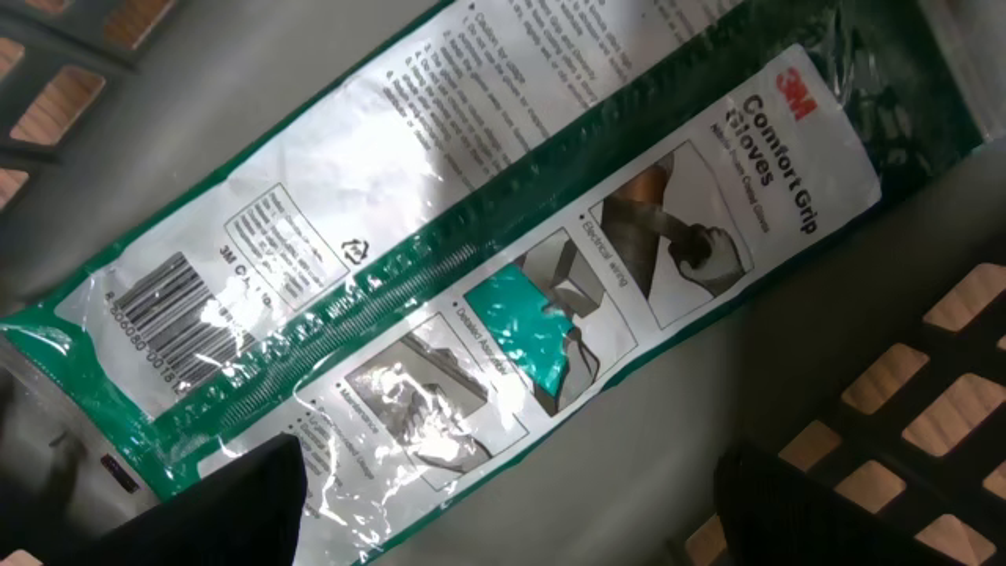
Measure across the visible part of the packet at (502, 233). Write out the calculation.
True size ≈ 12.9 cm
Opposite edges: (381, 54), (606, 385)
Apparent size = √((606 - 381)² + (385 - 54)²) = 400 px
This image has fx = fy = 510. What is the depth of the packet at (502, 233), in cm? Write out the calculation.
Distance = focal length · true size / apparent size = 510 · 12.9 / 400 = 16.4 cm
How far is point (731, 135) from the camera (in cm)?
16.1
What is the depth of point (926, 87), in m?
0.165
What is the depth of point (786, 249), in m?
0.172
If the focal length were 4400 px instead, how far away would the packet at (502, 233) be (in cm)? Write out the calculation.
Distance = focal length · true size / apparent size = 4400 · 12.9 / 400 = 141.9 cm
